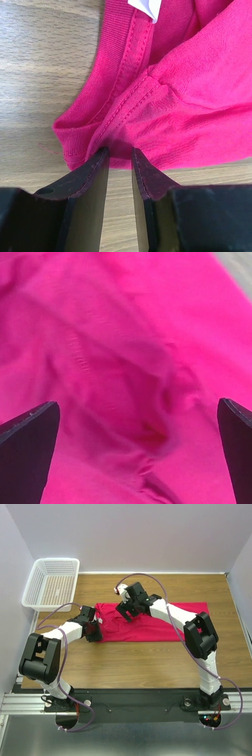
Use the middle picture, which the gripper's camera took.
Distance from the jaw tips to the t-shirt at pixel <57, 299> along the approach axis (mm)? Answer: Around 72 mm to go.
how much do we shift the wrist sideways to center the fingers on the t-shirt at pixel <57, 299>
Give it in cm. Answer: Roughly 5.2 cm to the left.
